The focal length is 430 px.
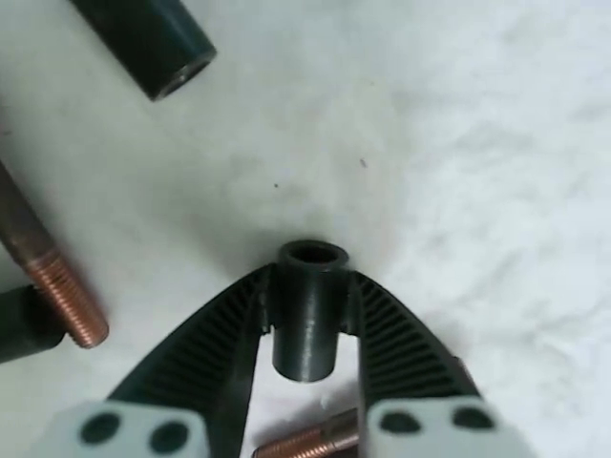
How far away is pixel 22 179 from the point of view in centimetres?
12.2

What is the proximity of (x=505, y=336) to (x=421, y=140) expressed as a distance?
0.071m

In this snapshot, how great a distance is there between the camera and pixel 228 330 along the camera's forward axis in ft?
0.341

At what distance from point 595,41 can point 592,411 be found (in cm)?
12.6

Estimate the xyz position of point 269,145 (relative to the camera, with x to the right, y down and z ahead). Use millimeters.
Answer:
(-12, -24, 121)

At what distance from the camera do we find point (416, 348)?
0.320 ft

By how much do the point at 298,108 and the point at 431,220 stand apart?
51mm

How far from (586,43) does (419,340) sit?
0.090 meters

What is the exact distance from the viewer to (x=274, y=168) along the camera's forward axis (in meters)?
0.123

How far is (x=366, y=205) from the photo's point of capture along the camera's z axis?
0.127 m

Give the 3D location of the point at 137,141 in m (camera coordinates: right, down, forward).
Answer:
(-0.049, -0.024, 0.120)

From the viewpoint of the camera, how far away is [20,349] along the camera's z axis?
130mm

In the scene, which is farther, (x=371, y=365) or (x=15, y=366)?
(x=15, y=366)

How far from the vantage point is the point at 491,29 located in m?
0.112

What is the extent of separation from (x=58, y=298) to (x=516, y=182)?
0.139m

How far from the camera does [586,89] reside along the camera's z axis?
0.117 m

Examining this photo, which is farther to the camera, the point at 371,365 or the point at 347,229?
the point at 347,229

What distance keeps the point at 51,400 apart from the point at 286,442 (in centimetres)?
8.4

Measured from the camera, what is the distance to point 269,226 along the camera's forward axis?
12.9cm

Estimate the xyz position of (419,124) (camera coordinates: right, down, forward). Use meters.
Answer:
(0.029, -0.029, 0.120)
